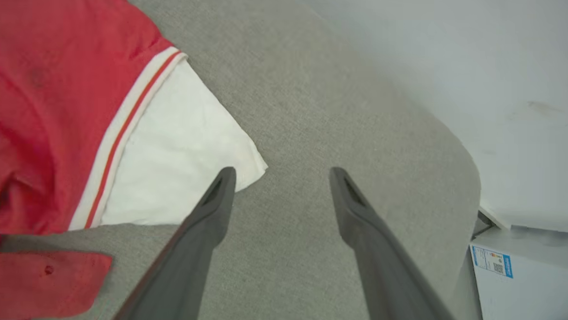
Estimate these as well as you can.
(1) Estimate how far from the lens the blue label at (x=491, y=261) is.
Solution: roughly 75 centimetres
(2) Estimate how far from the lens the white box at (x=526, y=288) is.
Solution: roughly 66 centimetres
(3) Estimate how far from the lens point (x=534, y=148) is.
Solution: roughly 45 centimetres
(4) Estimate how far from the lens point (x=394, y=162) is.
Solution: roughly 29 centimetres
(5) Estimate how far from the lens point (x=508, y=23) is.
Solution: roughly 30 centimetres
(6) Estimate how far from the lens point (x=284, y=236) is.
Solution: roughly 23 centimetres
